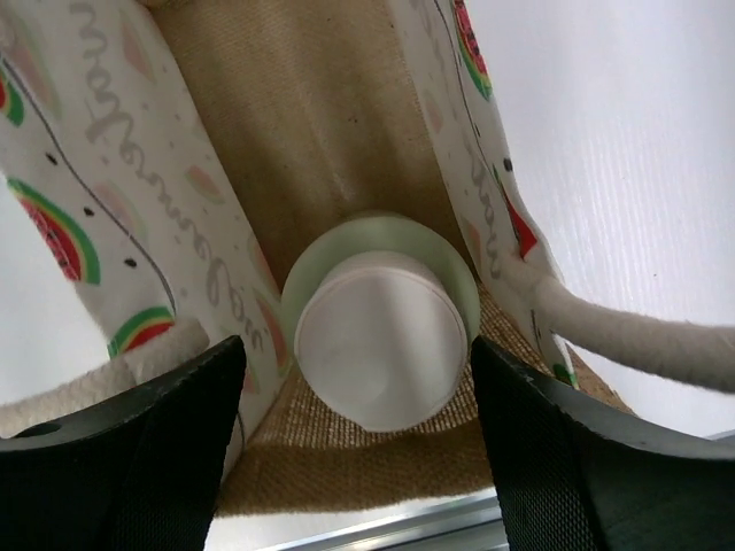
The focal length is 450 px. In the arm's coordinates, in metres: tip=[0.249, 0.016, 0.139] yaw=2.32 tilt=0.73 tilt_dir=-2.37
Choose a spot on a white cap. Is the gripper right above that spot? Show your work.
White cap: pixel (379, 338)
Spot straight below the gripper: (356, 340)
Gap right in the picture ≈ 0.007 m
Gap up in the picture ≈ 0.010 m
Picture right, in the arm's axes = (cos(yaw), sin(yaw)) = (cos(2.32), sin(2.32)) = (-0.681, 0.732)
Picture up, in the arm's axes = (-sin(yaw), cos(yaw)) = (-0.732, -0.681)
Move = gap right × picture right + gap up × picture up = 0.007 × (-0.681, 0.732) + 0.010 × (-0.732, -0.681) = (-0.012, -0.002) m
Goal = tip + move = (0.249, 0.016) + (-0.012, -0.002) = (0.237, 0.014) m
Length of the move = √((-0.012)² + (-0.002)²) = 0.012 m
Lined up (within 0.02 m)? 0.012 < 0.02, so yes
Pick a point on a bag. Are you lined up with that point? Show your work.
Bag: pixel (298, 103)
Spot straight below the gripper: (356, 340)
Gap right in the picture ≈ -0.037 m
Gap up in the picture ≈ 0.101 m
Picture right, in the arm's axes = (cos(yaw), sin(yaw)) = (cos(2.32), sin(2.32)) = (-0.681, 0.732)
Picture up, in the arm's axes = (-sin(yaw), cos(yaw)) = (-0.732, -0.681)
Move = gap right × picture right + gap up × picture up = -0.037 × (-0.681, 0.732) + 0.101 × (-0.732, -0.681) = (-0.049, -0.096) m
Goal = tip + move = (0.249, 0.016) + (-0.049, -0.096) = (0.200, -0.080) m
Length of the move = √((-0.049)² + (-0.096)²) = 0.108 m
Lined up (within 0.02 m)? 0.108 ≥ 0.02, so no
